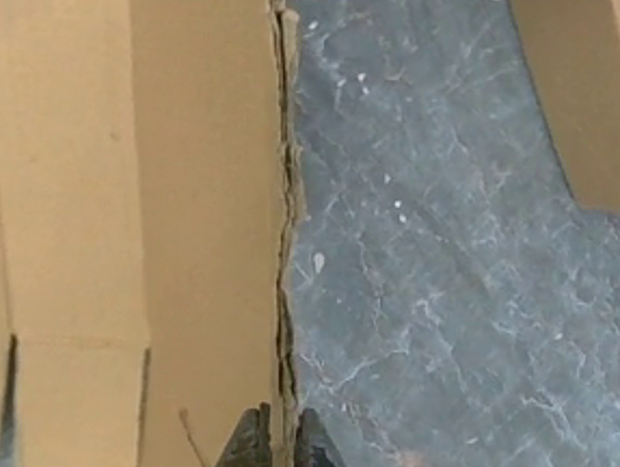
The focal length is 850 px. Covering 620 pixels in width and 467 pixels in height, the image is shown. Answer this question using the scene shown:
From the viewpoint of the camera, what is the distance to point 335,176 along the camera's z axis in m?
0.39

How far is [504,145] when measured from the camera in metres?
0.42

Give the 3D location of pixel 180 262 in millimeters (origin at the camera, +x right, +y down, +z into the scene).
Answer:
(-53, 12, 344)

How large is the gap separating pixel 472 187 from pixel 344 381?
0.371 ft

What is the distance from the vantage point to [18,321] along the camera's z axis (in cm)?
33.8

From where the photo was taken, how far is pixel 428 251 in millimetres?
414

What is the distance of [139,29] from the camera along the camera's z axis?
32.5 cm

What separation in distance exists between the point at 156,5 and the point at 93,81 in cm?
3.7

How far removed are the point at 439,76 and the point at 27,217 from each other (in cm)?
19.5

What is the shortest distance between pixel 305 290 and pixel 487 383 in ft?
0.38

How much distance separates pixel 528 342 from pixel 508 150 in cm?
10.2

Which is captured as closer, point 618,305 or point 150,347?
point 150,347

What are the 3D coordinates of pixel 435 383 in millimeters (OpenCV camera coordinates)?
(64, 77, 428)

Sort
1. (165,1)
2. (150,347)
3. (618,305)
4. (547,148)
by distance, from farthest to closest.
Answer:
(618,305), (547,148), (150,347), (165,1)

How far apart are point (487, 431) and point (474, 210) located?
12.0 cm

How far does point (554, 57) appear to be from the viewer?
0.40 meters

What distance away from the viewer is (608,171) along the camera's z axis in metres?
0.40

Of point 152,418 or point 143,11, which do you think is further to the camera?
point 152,418

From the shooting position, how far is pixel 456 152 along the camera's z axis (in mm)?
410

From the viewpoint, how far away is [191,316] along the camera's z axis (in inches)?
13.79

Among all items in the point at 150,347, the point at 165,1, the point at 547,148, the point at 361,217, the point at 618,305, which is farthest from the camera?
the point at 618,305

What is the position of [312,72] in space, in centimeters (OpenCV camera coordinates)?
(0.1, -6.9, 38.0)
